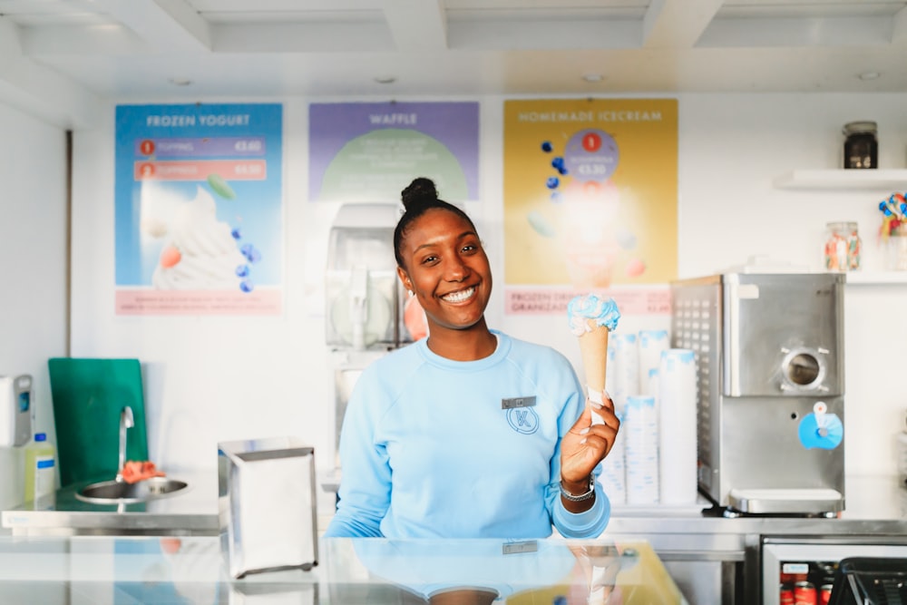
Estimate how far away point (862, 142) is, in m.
2.973
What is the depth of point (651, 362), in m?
2.830
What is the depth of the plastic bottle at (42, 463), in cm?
277.7
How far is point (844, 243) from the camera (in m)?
2.984
